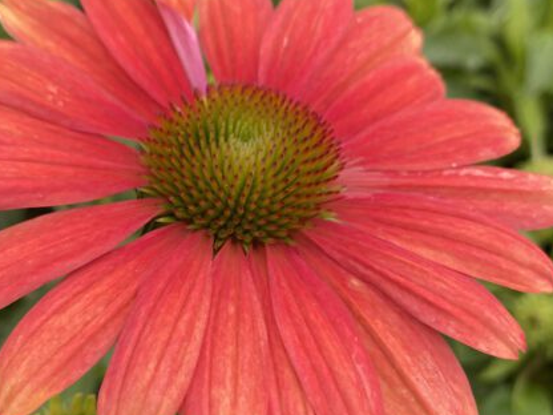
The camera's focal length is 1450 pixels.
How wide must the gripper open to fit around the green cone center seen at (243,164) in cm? Maybe 2.9 cm.
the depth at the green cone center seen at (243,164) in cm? About 21.9 cm.
